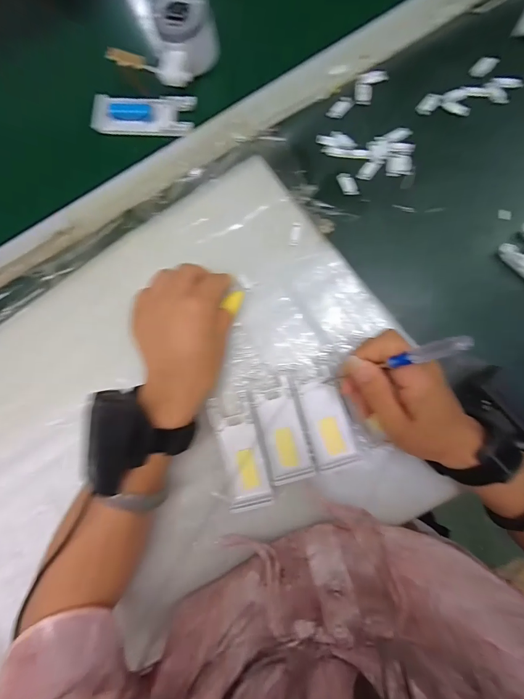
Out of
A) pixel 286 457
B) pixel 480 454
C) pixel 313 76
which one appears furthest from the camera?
pixel 313 76

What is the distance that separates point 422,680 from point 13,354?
43.6 cm

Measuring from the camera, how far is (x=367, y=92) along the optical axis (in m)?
0.360

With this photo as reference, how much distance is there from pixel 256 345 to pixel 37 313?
23.9 centimetres

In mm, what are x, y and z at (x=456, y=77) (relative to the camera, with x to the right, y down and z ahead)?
(202, -282, 358)

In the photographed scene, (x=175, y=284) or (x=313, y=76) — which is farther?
(x=313, y=76)

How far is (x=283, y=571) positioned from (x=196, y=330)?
0.675ft

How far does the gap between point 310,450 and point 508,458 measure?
154 millimetres

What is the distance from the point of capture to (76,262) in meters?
0.368

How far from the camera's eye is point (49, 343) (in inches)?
14.49

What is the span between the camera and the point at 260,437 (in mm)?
325

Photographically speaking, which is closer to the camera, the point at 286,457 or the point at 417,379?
the point at 417,379

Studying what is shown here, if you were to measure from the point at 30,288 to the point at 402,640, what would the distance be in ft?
1.455

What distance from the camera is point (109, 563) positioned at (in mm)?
277

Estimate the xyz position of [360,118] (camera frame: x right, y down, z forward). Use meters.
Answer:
(0.104, -0.242, 0.362)

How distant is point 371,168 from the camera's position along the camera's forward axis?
0.356 metres

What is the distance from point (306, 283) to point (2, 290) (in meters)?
0.323

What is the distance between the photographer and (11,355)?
366 mm

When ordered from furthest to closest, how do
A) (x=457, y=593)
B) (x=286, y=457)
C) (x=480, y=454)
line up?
(x=286, y=457)
(x=480, y=454)
(x=457, y=593)

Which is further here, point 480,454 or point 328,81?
point 328,81

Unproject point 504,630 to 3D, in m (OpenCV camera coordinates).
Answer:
(0.143, 0.165, 0.203)

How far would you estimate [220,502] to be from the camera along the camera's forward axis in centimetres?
31.8

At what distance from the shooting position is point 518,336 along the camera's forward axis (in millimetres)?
356
